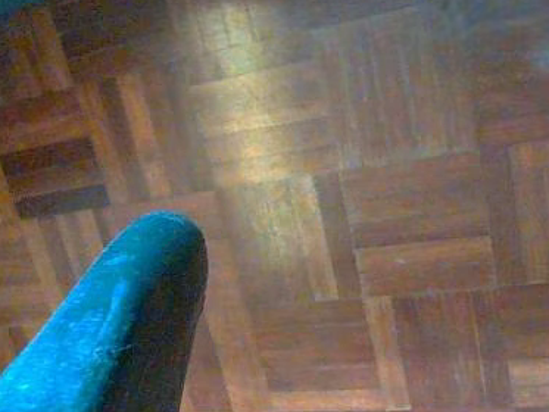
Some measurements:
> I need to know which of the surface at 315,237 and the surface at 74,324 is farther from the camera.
the surface at 315,237
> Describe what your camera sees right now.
A wooden floor laid in a pattern of small strips set in alternating directions fills the view, with a patch of light shining on it near the top. A blue-teal finger with a rounded tip reaches in from the lower left, dark along its right side. No loose objects are plainly visible on the floor.
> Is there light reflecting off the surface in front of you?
Yes, a bright patch of light reflects off it.
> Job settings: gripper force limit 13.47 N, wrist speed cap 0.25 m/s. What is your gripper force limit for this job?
13.47 N
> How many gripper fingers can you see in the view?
You can see one gripper finger.
